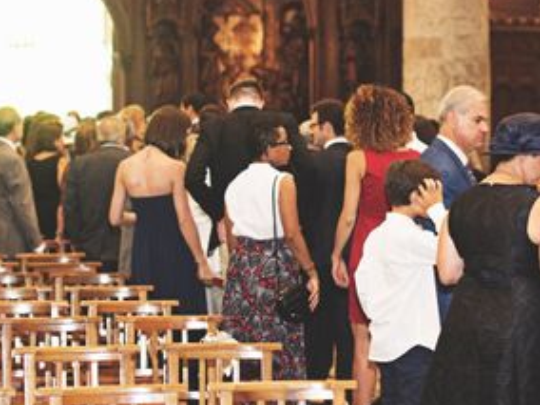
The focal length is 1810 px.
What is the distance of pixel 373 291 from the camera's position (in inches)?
313

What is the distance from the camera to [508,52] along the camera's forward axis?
25767 millimetres

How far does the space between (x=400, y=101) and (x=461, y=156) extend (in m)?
0.77

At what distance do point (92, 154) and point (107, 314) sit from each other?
3.43 metres

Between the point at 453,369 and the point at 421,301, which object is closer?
the point at 453,369

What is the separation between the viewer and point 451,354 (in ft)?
20.8

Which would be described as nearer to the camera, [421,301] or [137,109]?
[421,301]

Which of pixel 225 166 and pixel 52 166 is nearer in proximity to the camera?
pixel 225 166

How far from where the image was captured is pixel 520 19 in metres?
25.9

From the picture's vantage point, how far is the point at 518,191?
20.1ft

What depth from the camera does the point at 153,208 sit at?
1056 cm

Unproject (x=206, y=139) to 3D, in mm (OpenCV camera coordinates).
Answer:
(-376, -371, 10667)

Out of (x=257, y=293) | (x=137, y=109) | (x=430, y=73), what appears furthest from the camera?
(x=430, y=73)

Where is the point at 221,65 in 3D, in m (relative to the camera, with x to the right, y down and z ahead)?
(-0.64, -1.81, 23.86)

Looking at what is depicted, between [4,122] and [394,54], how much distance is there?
40.1 ft

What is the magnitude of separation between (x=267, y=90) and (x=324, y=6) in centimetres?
134

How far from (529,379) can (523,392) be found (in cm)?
5

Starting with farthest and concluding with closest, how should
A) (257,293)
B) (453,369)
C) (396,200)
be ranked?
(257,293) → (396,200) → (453,369)

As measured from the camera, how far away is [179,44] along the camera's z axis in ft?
77.2

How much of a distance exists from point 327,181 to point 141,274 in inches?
50.3

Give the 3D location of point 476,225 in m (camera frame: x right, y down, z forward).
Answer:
(0.71, 0.08, 6.18)

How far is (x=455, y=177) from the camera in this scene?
8.38 m

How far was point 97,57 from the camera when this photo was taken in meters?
29.4
